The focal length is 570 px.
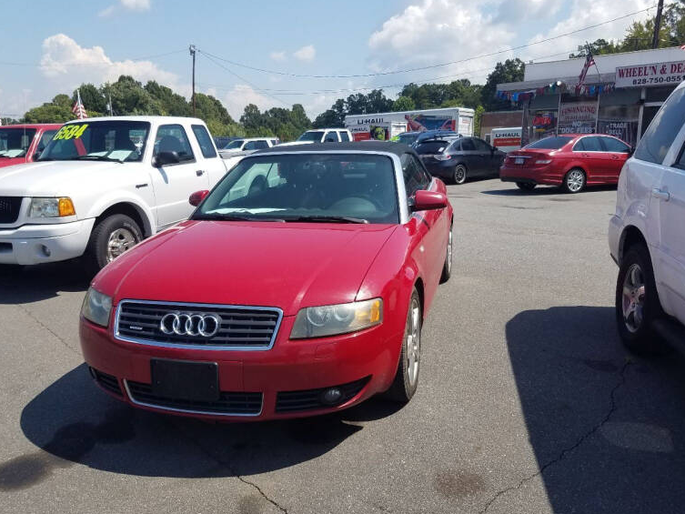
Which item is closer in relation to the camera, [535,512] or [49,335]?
[535,512]

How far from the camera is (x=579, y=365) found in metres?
4.17

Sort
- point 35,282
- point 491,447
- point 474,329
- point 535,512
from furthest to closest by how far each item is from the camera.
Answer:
point 35,282
point 474,329
point 491,447
point 535,512

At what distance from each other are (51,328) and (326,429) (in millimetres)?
3136

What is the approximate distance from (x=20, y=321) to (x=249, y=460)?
3.49 metres

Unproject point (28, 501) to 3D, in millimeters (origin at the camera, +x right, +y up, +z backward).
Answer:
(-1465, -1142, -2657)

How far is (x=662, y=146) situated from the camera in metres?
4.17

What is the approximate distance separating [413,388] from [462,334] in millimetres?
1359

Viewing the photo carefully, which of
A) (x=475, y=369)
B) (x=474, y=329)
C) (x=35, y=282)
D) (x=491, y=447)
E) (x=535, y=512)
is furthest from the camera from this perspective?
(x=35, y=282)

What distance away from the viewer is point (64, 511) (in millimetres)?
2584

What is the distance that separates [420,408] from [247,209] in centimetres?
191

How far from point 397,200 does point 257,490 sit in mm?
2230

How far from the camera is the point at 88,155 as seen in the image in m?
7.17

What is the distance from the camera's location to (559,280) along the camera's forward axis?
255 inches

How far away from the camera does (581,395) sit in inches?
145

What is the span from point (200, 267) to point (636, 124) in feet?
78.9

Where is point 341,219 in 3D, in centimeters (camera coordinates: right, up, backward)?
(-1, 26, -397)

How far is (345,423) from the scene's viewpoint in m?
3.35

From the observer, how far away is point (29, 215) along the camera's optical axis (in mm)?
5821

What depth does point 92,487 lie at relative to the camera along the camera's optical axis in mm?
2764

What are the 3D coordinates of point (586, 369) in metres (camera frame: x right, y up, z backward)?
(1.73, -0.80, -4.08)

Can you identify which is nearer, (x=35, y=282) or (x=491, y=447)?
(x=491, y=447)
